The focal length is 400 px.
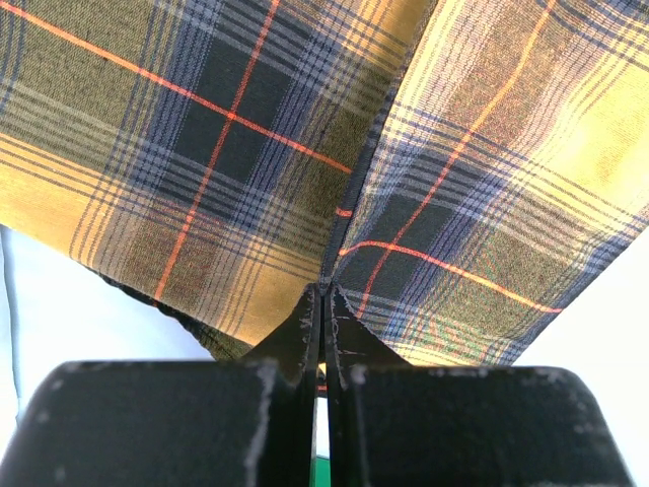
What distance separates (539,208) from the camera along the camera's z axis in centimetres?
16.4

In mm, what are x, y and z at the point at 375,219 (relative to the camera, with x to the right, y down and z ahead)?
(17, -8, 159)

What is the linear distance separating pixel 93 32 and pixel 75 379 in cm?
14.1

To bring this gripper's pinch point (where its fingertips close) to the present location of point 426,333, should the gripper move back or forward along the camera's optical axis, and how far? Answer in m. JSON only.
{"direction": "forward", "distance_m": 0.032}

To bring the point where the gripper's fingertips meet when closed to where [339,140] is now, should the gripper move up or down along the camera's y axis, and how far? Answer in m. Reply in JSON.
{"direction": "up", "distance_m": 0.056}

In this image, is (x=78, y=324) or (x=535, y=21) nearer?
(x=535, y=21)

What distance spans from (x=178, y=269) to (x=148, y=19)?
91 millimetres

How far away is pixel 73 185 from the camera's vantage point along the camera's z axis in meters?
0.149

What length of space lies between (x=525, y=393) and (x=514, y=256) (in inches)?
5.99

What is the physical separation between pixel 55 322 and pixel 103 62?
13.5 centimetres

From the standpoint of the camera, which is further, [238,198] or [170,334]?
[170,334]

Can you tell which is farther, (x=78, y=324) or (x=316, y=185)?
(x=78, y=324)

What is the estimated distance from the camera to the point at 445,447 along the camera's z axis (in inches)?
1.20

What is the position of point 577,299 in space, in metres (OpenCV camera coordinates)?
(0.116, 0.029, 0.188)

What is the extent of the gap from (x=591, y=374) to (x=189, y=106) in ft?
0.770

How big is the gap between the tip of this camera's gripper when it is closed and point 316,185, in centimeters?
4.1

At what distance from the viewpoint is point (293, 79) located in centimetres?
14.3

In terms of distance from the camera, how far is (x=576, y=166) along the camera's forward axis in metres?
0.158

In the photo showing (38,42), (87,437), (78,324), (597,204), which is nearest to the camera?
(87,437)

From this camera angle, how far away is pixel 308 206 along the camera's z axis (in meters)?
0.160

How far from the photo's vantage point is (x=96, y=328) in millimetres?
200

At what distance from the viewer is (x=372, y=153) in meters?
0.147

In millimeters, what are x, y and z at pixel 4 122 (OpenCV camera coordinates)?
(-116, -41, 139)

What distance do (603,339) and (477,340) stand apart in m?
0.070

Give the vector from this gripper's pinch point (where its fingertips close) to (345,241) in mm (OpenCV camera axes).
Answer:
(7, -17, 6)

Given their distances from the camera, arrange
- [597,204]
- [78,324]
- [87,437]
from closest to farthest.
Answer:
[87,437] < [597,204] < [78,324]

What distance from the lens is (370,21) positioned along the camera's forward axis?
0.447 ft
